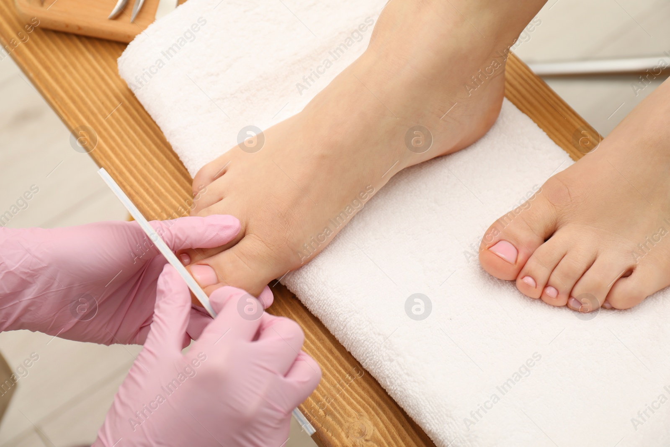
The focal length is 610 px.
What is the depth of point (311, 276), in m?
0.35
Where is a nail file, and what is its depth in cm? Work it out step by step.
Location: (178, 268)
Endpoints: (100, 169), (313, 433)
Apparent size = √((313 - 100)² + (433 - 169)²) = 339 px
Actual size ≈ 17.3 cm
Distance from the camera = focal length · actual size / apparent size = 610 · 17.3 / 339 = 31.1 cm
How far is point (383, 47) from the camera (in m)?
0.37
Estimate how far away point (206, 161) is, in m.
0.37
